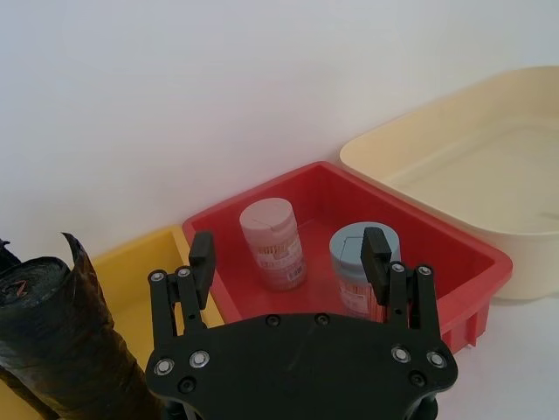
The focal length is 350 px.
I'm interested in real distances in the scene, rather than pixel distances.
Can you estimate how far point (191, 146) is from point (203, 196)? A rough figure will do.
55 mm
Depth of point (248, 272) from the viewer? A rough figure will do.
371 mm
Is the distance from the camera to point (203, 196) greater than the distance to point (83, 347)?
yes
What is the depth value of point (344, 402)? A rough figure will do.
90 mm
